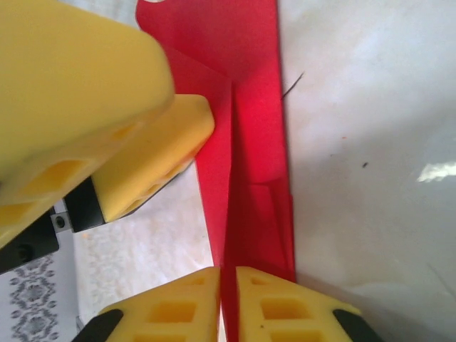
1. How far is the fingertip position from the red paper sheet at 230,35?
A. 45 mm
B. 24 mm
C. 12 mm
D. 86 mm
D
